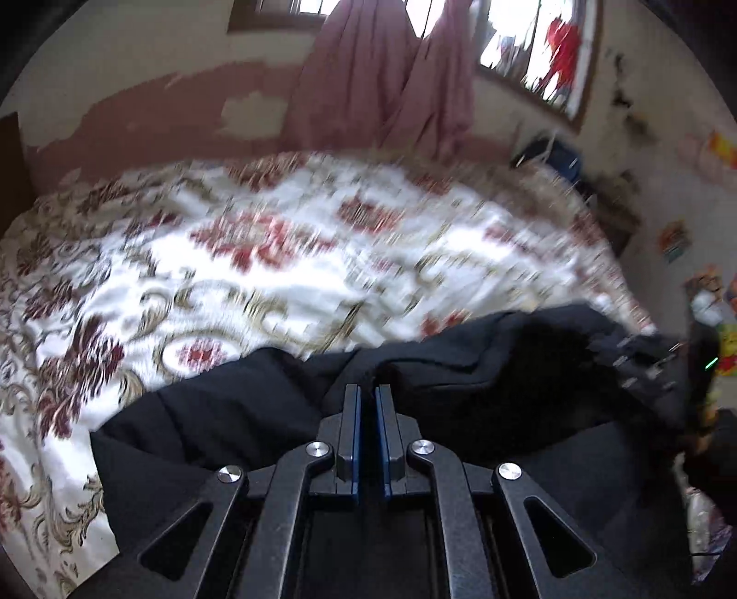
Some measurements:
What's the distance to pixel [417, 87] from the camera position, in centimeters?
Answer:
About 70.8 cm
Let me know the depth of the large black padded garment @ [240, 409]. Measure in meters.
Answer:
About 0.136 m
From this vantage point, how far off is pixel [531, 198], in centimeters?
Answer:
About 87.6 cm
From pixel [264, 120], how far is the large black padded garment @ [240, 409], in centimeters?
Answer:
About 93.9 cm
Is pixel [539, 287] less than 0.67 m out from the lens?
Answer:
Yes
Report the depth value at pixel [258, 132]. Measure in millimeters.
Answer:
About 737 mm
